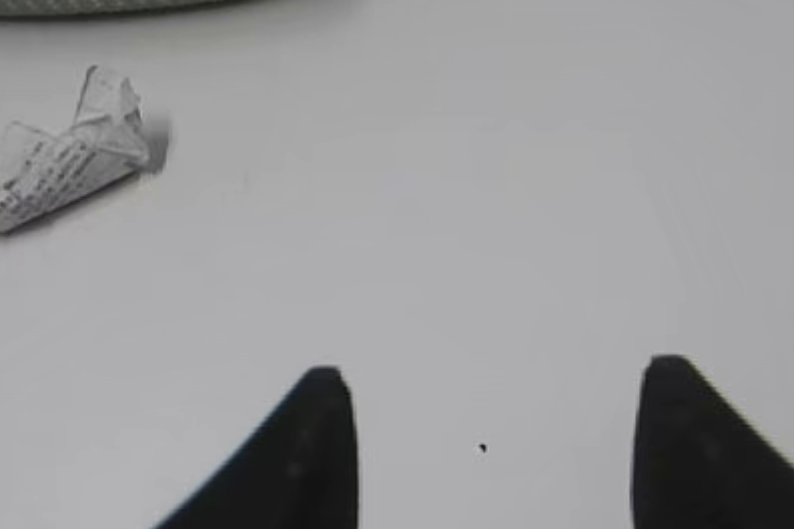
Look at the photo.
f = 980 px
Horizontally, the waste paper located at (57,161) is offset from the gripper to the left.
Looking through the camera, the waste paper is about 41.2 centimetres away.
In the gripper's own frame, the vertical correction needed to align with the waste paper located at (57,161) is 6.9 centimetres down.
